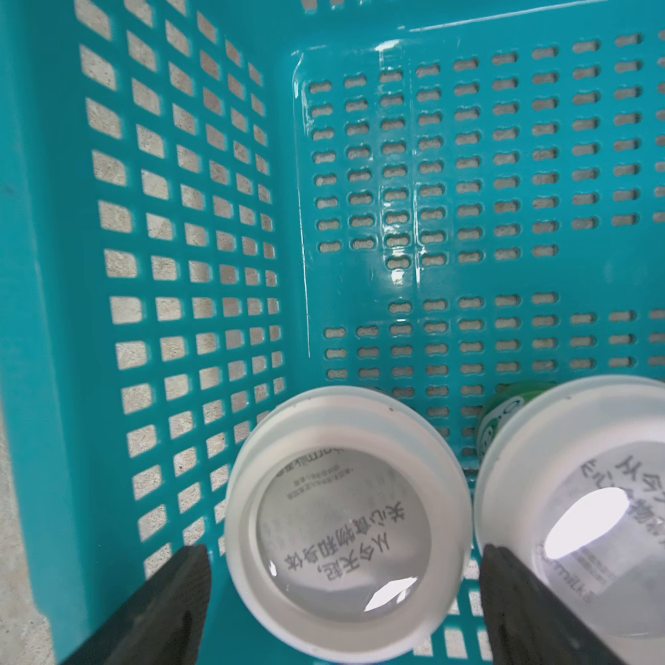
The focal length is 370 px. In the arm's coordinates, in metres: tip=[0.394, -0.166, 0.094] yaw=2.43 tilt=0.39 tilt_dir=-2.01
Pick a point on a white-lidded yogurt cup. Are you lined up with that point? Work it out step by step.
White-lidded yogurt cup: at (347, 527)
Going straight down, the gripper lands at: (351, 529)
Offset right in the image ≈ -0.001 m
Offset up in the image ≈ 0.001 m
Image right, in the arm's axes = (cos(yaw), sin(yaw)) = (cos(2.43), sin(2.43)) = (-0.757, 0.653)
Image up, in the arm's axes = (-sin(yaw), cos(yaw)) = (-0.653, -0.757)
Move = offset right × image right + offset up × image up = -0.001 × (-0.757, 0.653) + 0.001 × (-0.653, -0.757) = (0.000, -0.001) m
New position = tip + move = (0.394, -0.166) + (0.000, -0.001) = (0.394, -0.167) m
Length of the move = √(0.000² + (-0.001)²) = 0.001 m
Lined up (within 0.02 m)? 0.001 < 0.02, so yes
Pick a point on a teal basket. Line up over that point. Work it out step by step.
Teal basket: at (432, 201)
Going straight down, the gripper lands at: (351, 529)
Offset right in the image ≈ 0.028 m
Offset up in the image ≈ 0.102 m
Image right, in the arm's axes = (cos(yaw), sin(yaw)) = (cos(2.43), sin(2.43)) = (-0.757, 0.653)
Image up, in the arm's axes = (-sin(yaw), cos(yaw)) = (-0.653, -0.757)
Move = offset right × image right + offset up × image up = 0.028 × (-0.757, 0.653) + 0.102 × (-0.653, -0.757) = (-0.088, -0.059) m
New position = tip + move = (0.394, -0.166) + (-0.088, -0.059) = (0.306, -0.225) m
Length of the move = √((-0.088)² + (-0.059)²) = 0.106 m
Lined up already (within 0.02 m)? 0.106 ≥ 0.02, so no
